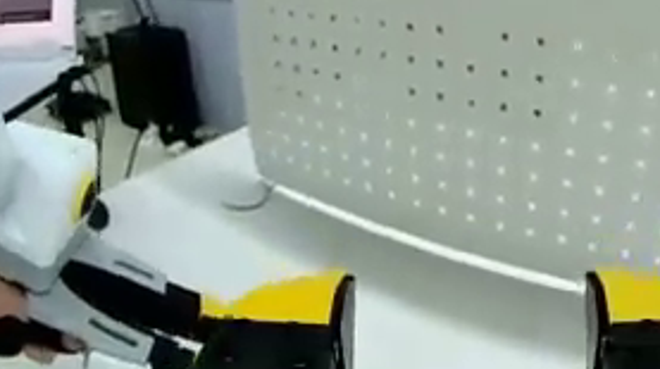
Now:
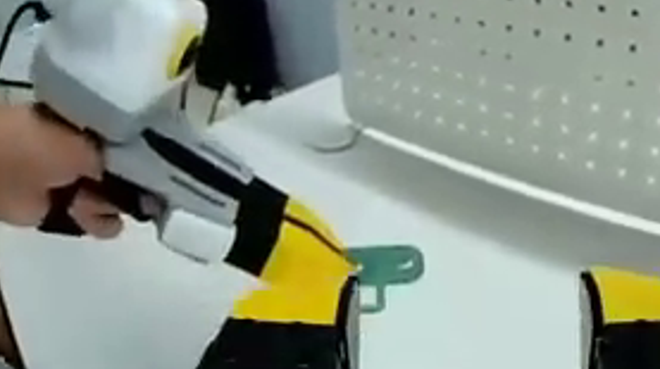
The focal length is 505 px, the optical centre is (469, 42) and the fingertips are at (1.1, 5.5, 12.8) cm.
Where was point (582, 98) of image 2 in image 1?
[488, 162]
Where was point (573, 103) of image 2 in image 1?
[479, 166]
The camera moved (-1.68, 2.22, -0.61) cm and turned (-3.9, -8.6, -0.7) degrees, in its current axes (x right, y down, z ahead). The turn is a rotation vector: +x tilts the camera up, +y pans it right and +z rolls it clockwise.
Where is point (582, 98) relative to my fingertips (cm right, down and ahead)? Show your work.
Same point in image 1: (488, 162)
Lens distortion: small
Without the rotation = (488, 162) rotated by (3.9, 8.6, 0.7) degrees = (563, 129)
Parallax in y = 129 - 98 = 31 px
Pixels from centre = 129 - 42 = 87 px
Depth = (focal length × move down - pixels from centre × move ahead) / parallax = (505 × 2.22 - 87 × (-0.61)) / 31 = (1121.1 - (-53.07)) / 31 = 1174.17 / 31 = 37.9 cm
Right of the camera ≈ 8.6 cm
Down from the camera ≈ 4.3 cm
Offset = (right, down, depth) - fingertips = (8.6, 4.3, 37.9) - (1.1, 5.5, 12.8) = (7.5, -1.2, 25.1) cm
If I closed now, would that point be between the fingertips? no
